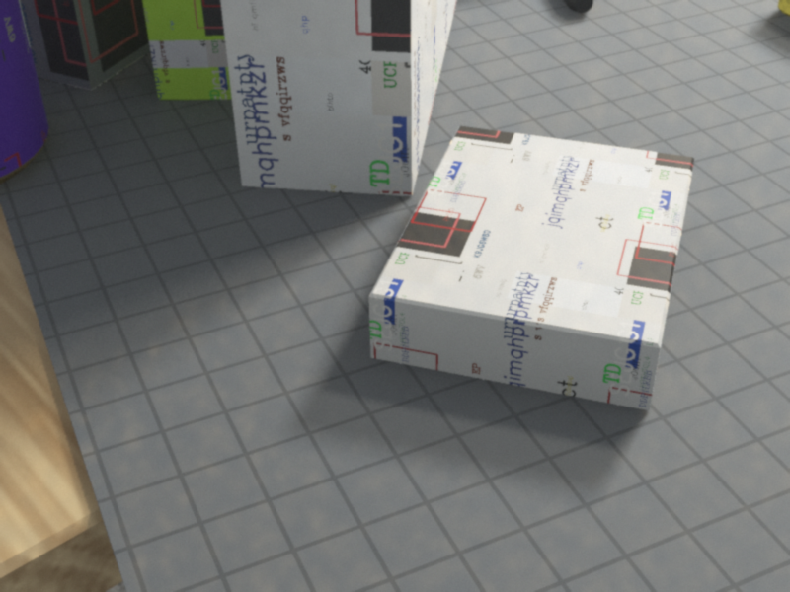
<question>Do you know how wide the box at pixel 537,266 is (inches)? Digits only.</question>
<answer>2.9</answer>
